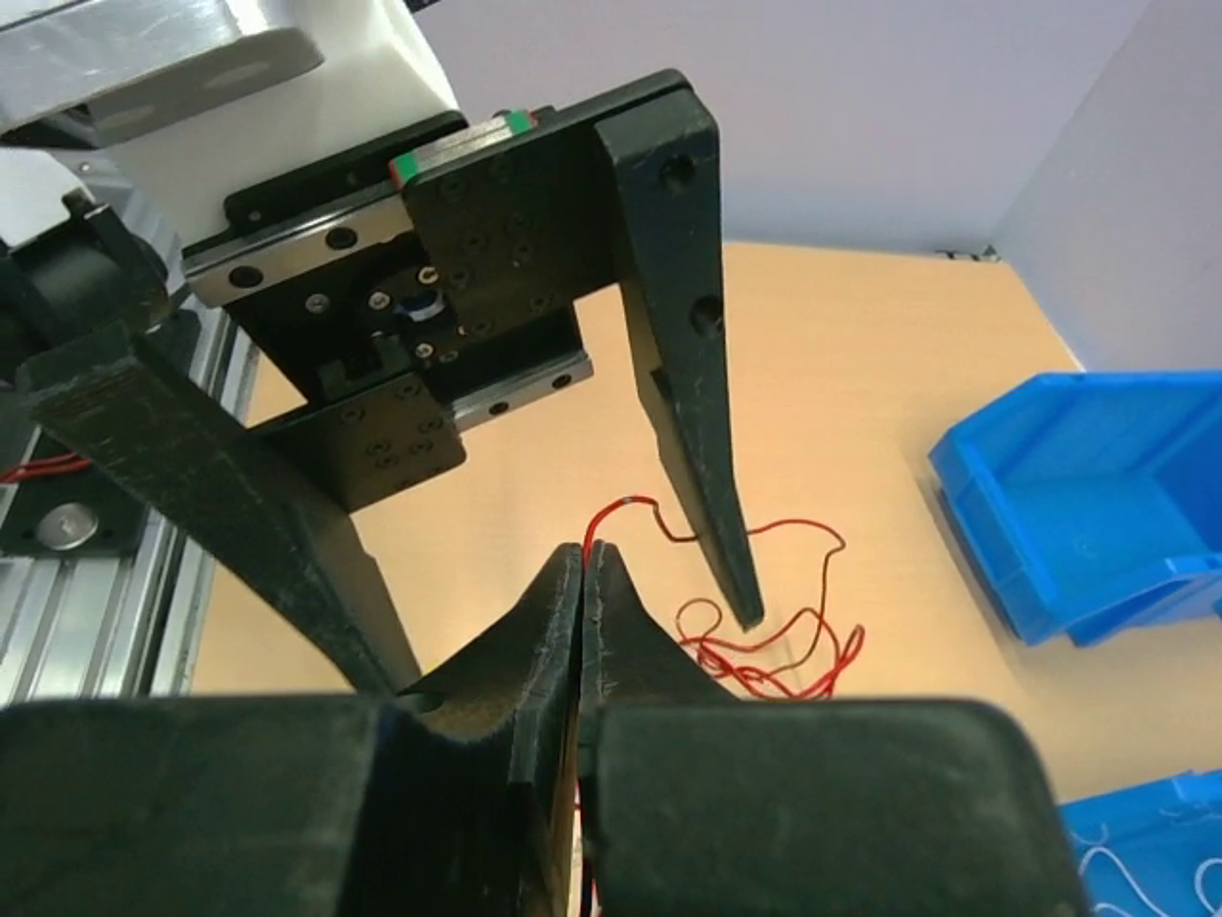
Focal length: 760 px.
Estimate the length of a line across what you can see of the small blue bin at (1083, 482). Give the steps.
True size ~ 17.7 cm
Edges: (1076, 375), (1076, 642)
Apparent size = 642 - 375 = 267 px
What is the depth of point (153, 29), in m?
0.097
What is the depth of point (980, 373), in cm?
66.0
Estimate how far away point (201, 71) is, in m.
0.106
